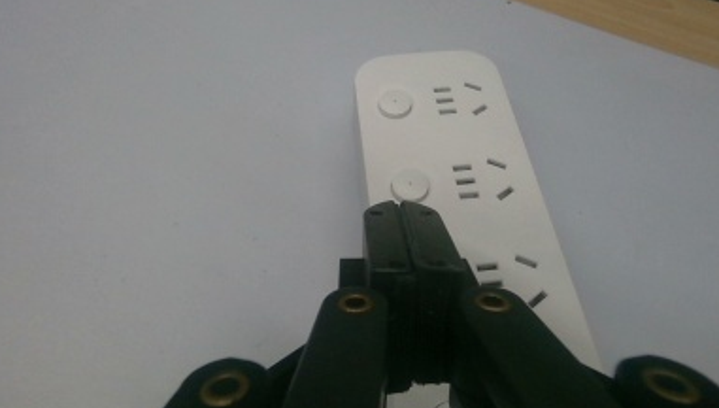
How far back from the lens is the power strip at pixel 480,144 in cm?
17.0 cm
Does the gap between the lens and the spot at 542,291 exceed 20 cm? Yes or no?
no
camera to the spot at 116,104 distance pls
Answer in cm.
22.3 cm
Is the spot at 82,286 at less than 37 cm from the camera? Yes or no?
yes
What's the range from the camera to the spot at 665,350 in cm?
16.4 cm
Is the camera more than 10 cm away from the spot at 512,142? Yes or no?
yes
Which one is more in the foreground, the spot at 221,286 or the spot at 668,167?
the spot at 221,286
